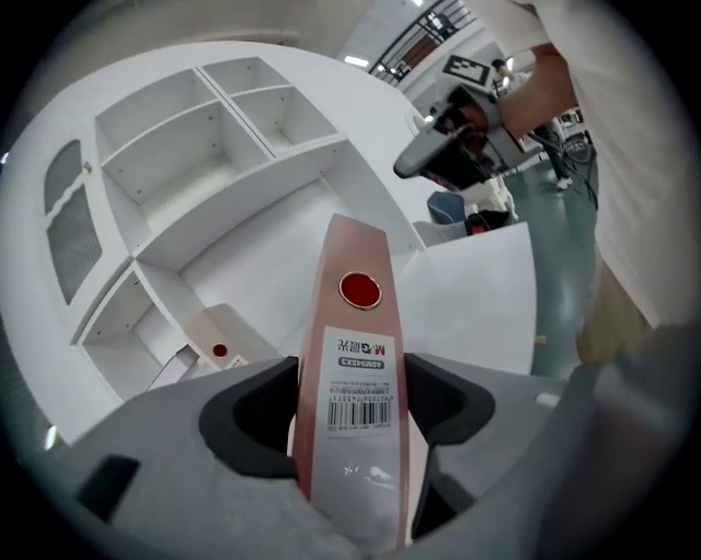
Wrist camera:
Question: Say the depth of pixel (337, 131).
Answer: 46.7 cm.

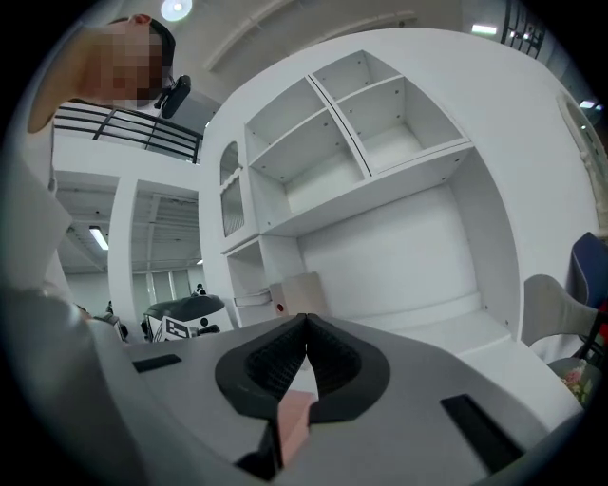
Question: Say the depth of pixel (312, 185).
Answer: 67.3 cm.

